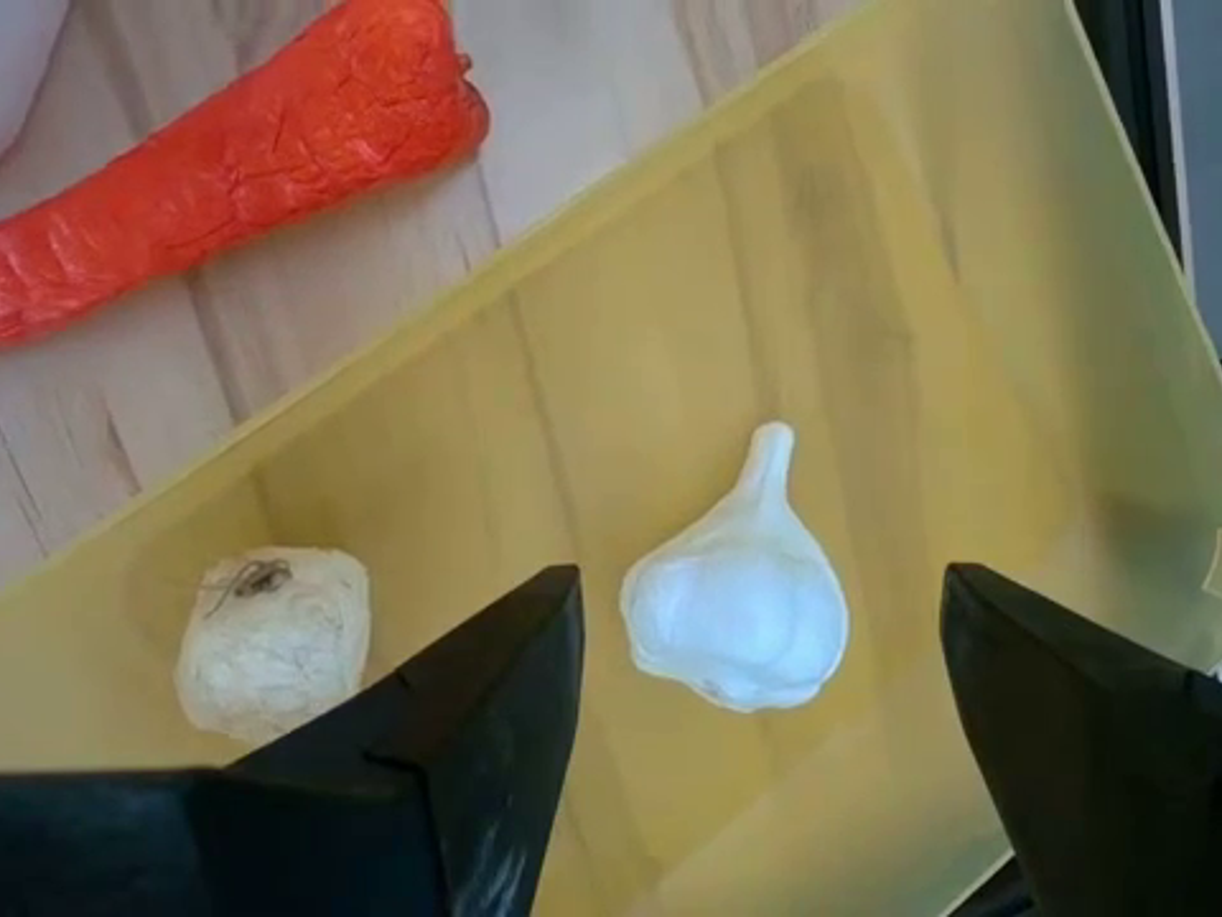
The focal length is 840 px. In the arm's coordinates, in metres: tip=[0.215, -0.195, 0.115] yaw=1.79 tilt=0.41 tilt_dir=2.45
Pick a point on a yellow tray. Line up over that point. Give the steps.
Yellow tray: at (933, 383)
Going straight down, the gripper lands at: (573, 481)
Gap right in the image ≈ 0.109 m
Gap up in the image ≈ 0.026 m
Image right, in the arm's axes = (cos(yaw), sin(yaw)) = (cos(1.79), sin(1.79)) = (-0.217, 0.976)
Image up, in the arm's axes = (-sin(yaw), cos(yaw)) = (-0.976, -0.217)
Move = gap right * image right + gap up * image up = 0.109 * (-0.217, 0.976) + 0.026 * (-0.976, -0.217) = (-0.049, 0.101) m
New position = tip + move = (0.215, -0.195) + (-0.049, 0.101) = (0.166, -0.094) m
Length of the move = sqrt((-0.049)^2 + 0.101^2) = 0.112 m
Already lined up (within 0.02 m)? 0.112 >= 0.02, so no
